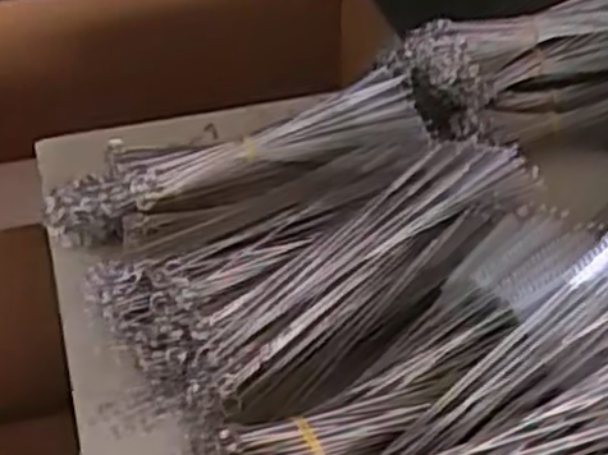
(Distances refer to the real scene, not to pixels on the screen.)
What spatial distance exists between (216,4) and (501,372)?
774 mm

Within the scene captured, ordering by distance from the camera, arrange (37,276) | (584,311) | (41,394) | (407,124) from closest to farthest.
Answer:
(584,311) → (407,124) → (37,276) → (41,394)

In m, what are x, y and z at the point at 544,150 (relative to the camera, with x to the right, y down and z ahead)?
(0.159, -0.051, 0.613)

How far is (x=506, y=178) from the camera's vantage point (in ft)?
1.652

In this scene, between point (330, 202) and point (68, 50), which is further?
point (68, 50)

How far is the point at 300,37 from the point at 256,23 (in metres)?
0.059

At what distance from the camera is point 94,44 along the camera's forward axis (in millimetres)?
1102

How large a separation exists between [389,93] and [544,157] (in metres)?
0.111

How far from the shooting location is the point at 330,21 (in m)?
1.108

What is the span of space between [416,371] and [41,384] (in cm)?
51.2

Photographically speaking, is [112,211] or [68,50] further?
[68,50]

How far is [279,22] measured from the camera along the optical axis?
3.624ft

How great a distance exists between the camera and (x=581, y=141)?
0.614 meters

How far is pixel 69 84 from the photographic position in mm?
1123

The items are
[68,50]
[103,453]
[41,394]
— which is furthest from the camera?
[68,50]

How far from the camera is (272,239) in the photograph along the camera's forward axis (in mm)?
503

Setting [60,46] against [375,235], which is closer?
[375,235]

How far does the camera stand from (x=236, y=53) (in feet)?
3.762

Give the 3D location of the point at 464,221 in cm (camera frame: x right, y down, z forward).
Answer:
(8.5, -0.3, 49.2)

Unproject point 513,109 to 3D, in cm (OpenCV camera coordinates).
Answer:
(14.1, -8.0, 62.5)

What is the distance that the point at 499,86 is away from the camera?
0.623 meters

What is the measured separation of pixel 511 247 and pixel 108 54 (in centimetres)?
78.1

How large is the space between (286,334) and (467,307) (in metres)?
0.089
